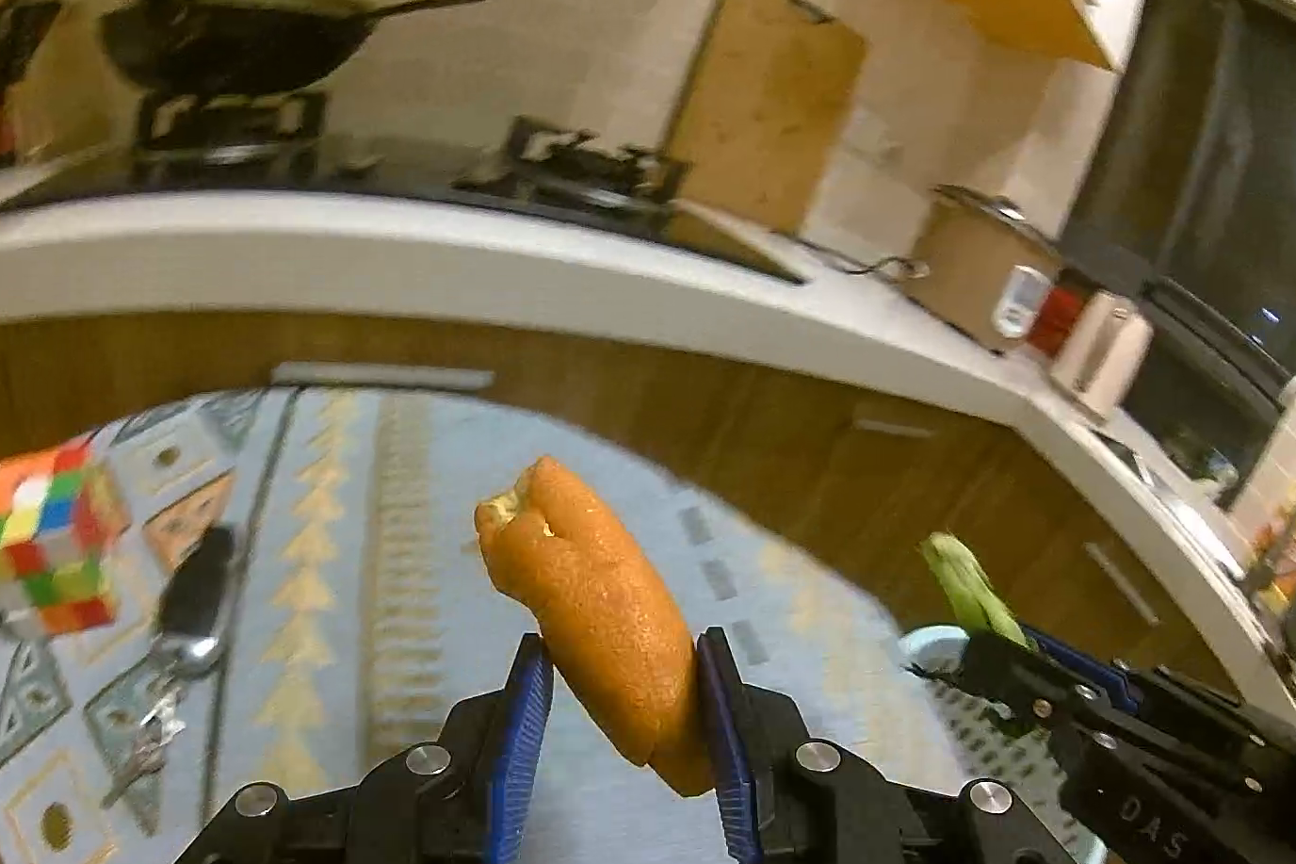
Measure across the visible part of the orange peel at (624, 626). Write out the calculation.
True span ≈ 2.8 cm
Endpoints: (560, 674), (670, 593)
Span in the image = √((670 − 560)² + (674 − 593)²) = 137 px
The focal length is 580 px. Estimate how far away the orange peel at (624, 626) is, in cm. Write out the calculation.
Distance from the camera = focal length × true span ÷ span in the image = 580 × 2.8 ÷ 137 = 11.9 cm
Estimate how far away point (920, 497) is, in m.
0.701
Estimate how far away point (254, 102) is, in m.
0.384
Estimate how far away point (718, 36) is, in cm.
68.8
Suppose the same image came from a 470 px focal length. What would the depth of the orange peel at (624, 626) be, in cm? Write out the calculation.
Distance from the camera = focal length × true span ÷ span in the image = 470 × 2.8 ÷ 137 = 9.6 cm
